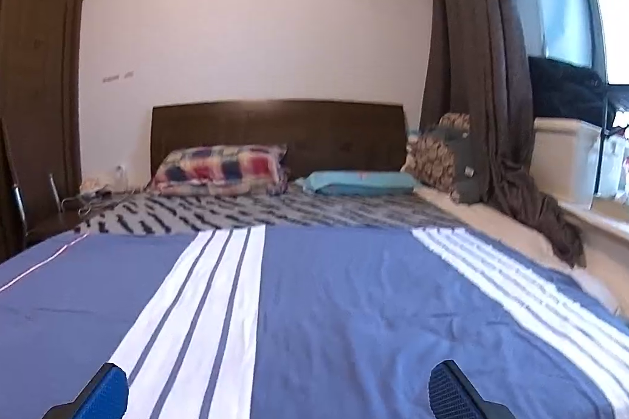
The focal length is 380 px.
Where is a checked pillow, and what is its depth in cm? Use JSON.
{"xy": [222, 169], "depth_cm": 173.9}
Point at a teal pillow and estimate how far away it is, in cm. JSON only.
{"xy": [361, 182], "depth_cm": 170.6}
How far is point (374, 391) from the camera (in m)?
0.39
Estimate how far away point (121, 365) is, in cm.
45.5
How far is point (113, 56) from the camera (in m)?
1.94
